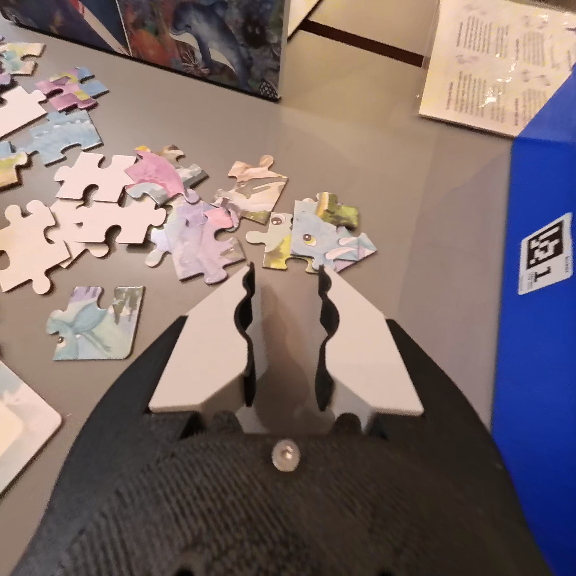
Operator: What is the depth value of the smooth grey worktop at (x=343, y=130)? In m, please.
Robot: about 0.210 m
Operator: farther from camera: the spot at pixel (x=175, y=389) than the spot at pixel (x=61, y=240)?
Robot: no
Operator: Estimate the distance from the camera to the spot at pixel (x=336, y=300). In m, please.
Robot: about 0.102 m
